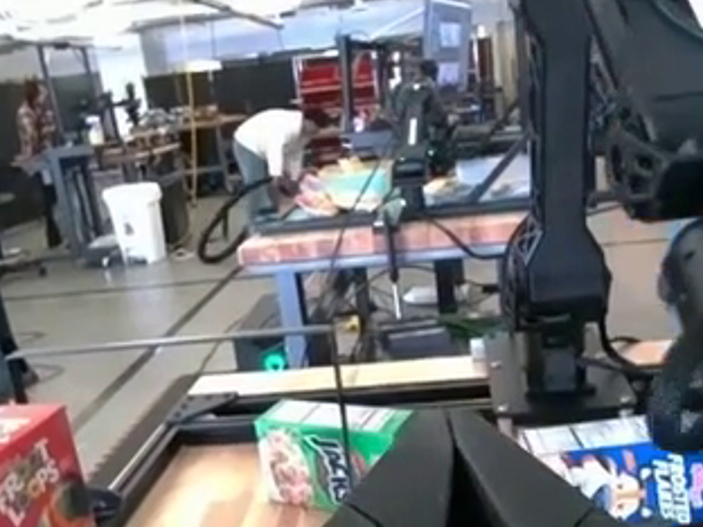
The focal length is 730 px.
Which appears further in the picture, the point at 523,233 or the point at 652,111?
the point at 523,233

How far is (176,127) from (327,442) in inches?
199.41

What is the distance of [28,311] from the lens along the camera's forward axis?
15.454 ft

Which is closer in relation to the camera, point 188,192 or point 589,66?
point 589,66

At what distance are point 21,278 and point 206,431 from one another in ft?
17.421

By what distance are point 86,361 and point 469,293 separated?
1991 mm

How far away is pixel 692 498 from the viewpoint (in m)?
0.453

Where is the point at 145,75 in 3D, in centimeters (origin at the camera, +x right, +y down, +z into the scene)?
(-143.5, -130.7, 529.8)

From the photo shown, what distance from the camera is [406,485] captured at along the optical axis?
0.252 ft

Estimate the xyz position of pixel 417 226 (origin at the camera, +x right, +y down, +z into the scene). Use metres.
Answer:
(0.157, -0.084, 1.714)

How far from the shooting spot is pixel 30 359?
3805 millimetres

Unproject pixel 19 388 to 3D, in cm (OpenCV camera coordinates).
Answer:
(-156.8, 59.5, 348.4)

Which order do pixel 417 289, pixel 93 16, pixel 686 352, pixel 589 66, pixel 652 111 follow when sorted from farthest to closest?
pixel 93 16 → pixel 417 289 → pixel 589 66 → pixel 652 111 → pixel 686 352

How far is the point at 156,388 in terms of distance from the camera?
331.6cm

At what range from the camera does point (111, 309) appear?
14.817ft

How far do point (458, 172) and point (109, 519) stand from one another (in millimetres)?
1722

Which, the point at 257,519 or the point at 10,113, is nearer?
the point at 257,519

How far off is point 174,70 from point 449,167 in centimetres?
363.1

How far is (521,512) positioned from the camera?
71mm

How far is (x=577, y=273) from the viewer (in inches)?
24.01

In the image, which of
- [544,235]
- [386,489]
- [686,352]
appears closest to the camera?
[386,489]

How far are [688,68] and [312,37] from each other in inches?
200.27

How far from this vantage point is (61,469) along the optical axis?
38.7 cm
